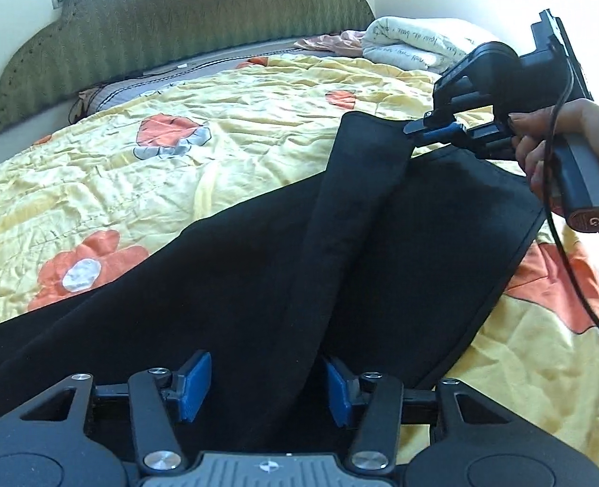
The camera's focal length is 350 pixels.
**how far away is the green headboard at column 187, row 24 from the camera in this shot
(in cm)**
~122.0 centimetres

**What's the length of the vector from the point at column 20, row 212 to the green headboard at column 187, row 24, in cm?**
~129.0 centimetres

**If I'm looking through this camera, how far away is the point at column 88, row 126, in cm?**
~54.0 centimetres

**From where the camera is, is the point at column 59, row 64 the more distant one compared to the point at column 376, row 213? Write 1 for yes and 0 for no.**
1

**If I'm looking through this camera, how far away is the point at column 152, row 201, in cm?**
~28.9 centimetres

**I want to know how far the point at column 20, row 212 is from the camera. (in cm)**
~29.5 centimetres

